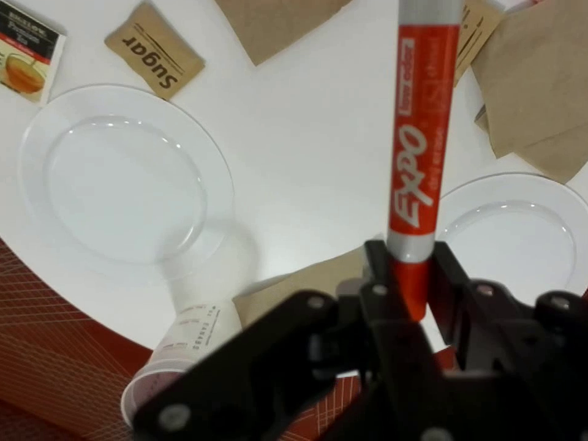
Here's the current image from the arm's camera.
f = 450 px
Estimate depth: the surface at column 486, row 271. Give it in mm. Tell me briefly.

The camera is 421 millimetres from the surface at column 486, row 271.

Need depth of the surface at column 286, row 173 from the camera. Give it in mm. Tell me briefly.

393 millimetres from the camera.

Need depth of the surface at column 20, row 184 from the camera. Give it in mm. Tell me briefly.

The surface at column 20, row 184 sits about 405 millimetres away.

